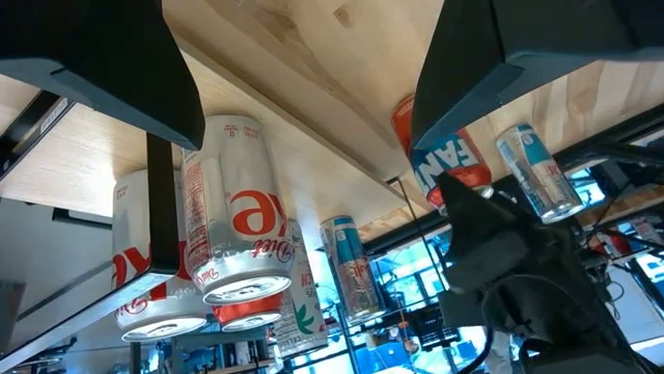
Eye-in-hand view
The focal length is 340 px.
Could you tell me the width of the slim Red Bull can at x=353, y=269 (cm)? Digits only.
4.4

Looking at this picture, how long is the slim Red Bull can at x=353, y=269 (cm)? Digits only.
14.1

